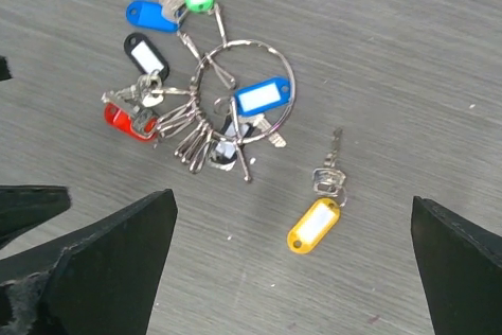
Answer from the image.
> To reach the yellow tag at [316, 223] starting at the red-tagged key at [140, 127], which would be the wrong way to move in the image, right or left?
left
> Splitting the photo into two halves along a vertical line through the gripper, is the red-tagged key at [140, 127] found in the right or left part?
left
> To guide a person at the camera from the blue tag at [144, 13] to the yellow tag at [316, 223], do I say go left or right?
right
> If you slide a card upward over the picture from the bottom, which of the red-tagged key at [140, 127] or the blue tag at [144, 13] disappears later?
the blue tag
